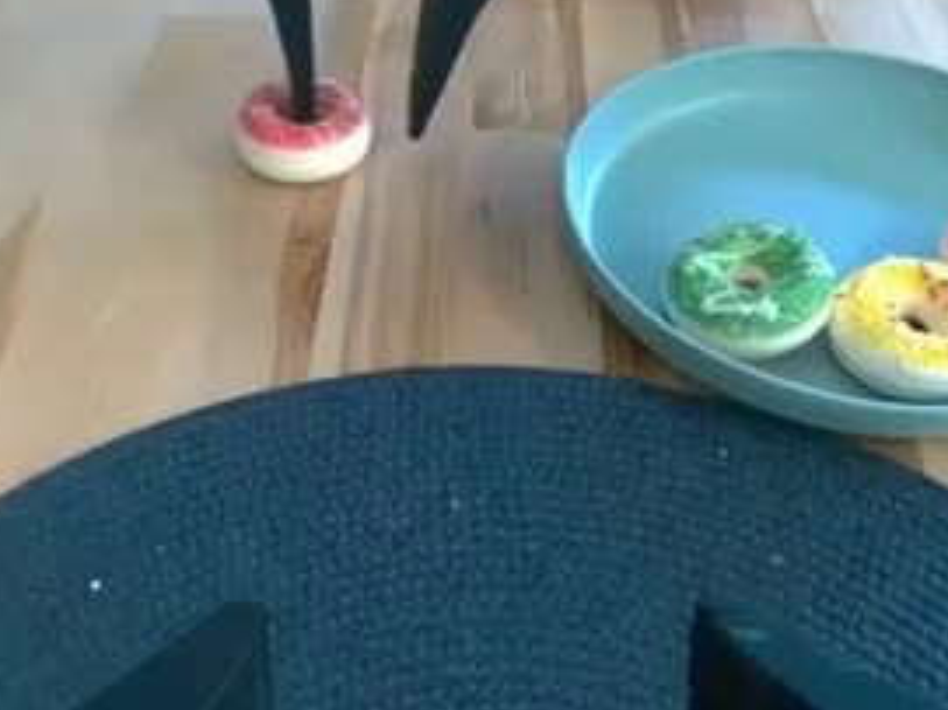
How must the green donut at pixel (x=750, y=274) translate in the camera frame (left/right, up/down, forward/back) to arrive where the plate at pixel (x=848, y=145) is?
A: 5.6 centimetres to the right, 5.7 centimetres down and 6.7 centimetres forward
B: 5.6 centimetres to the right, 5.7 centimetres up and 6.7 centimetres forward
C: 5.6 centimetres to the left, 5.7 centimetres down and 6.7 centimetres forward
D: 5.6 centimetres to the left, 5.7 centimetres up and 6.7 centimetres forward
-> B
Hey, in this wrist-cam shot, is the cream donut at pixel (x=299, y=152) down or up from the green donut at pixel (x=750, y=274)?
A: up
B: down
-> A
left or right: which way must the small yellow donut at pixel (x=918, y=341) shift to be centred horizontally in the frame?
A: left
B: right
-> A
